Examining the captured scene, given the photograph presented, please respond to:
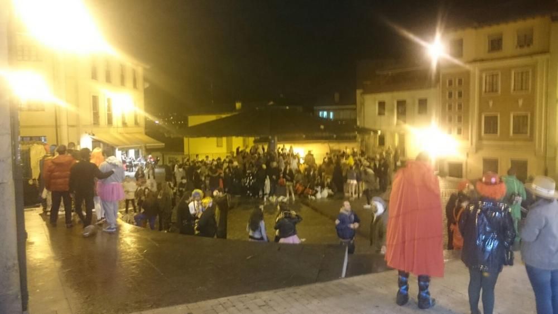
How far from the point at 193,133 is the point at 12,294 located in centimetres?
1254

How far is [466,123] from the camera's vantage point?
31.8m

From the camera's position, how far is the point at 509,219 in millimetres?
4965

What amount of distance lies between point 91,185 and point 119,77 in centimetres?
2558

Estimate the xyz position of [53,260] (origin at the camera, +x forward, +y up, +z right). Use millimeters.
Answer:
(7441, -1630, -3565)

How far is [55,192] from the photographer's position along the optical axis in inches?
368

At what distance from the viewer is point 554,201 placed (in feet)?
15.8

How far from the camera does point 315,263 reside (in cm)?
728

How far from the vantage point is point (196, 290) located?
614cm

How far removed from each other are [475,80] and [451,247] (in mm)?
23989

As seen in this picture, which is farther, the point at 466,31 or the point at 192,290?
the point at 466,31

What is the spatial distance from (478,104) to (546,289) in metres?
28.5

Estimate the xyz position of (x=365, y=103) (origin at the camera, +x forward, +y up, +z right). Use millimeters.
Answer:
(40406, 4582, 7413)

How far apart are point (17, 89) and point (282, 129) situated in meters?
10.9

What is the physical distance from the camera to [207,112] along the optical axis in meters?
49.2

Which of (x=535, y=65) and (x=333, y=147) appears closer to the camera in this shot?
(x=535, y=65)

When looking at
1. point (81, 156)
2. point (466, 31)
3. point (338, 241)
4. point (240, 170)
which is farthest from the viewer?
point (466, 31)

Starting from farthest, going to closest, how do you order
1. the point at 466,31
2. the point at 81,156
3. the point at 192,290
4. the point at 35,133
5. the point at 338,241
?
the point at 466,31 → the point at 35,133 → the point at 338,241 → the point at 81,156 → the point at 192,290

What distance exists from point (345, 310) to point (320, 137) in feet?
39.7

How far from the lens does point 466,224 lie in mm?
5141

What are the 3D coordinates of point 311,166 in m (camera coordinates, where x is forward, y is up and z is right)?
(20.06, -0.39, 1.37)

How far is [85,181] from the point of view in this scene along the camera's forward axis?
355 inches

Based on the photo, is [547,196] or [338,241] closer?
[547,196]
